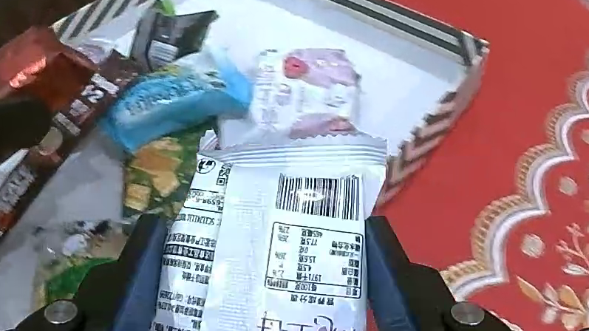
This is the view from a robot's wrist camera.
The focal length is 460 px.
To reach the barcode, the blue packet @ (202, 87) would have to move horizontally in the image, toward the right.
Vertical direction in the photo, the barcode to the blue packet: up.
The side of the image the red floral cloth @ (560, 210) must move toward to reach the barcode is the left.
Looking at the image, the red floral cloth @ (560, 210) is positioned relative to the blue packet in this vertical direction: down.
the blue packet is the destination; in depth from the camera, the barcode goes farther
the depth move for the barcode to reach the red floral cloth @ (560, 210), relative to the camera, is farther
